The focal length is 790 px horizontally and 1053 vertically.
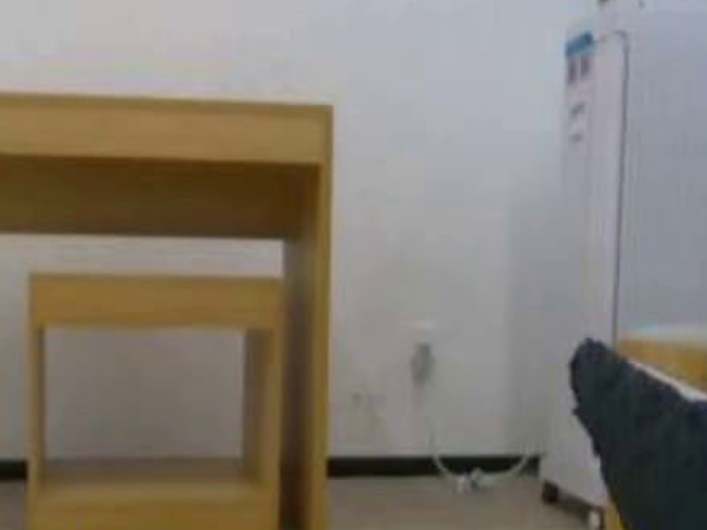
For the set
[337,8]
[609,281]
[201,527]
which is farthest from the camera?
[337,8]

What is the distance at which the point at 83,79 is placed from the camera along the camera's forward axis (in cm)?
222.8

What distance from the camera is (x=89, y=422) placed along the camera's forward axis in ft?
7.285

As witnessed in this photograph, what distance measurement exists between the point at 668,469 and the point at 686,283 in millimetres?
2187

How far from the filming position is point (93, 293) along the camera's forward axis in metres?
1.671

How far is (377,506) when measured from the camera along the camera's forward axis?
7.164 ft

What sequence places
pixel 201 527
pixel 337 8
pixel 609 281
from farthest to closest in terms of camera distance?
1. pixel 337 8
2. pixel 609 281
3. pixel 201 527

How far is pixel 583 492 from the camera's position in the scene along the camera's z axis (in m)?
2.178

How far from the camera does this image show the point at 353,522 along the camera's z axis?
2.033 m

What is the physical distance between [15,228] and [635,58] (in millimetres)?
1570

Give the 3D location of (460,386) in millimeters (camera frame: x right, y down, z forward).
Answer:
(329, 299, 2597)

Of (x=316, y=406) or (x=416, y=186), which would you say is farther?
(x=416, y=186)

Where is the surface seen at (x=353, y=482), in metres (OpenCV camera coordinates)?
(-0.005, 0.509, 2.438)

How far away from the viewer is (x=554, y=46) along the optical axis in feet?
8.868

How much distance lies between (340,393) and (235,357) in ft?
1.130

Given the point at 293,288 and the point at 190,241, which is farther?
the point at 190,241

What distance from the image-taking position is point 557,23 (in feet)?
8.878

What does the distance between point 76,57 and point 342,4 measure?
0.813 meters

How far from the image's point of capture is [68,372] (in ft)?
7.243

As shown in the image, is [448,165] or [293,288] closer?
[293,288]

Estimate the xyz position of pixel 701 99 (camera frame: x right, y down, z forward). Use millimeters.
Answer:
(832, -295, 2158)

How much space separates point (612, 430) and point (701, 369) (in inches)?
67.99

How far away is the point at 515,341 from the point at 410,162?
558mm
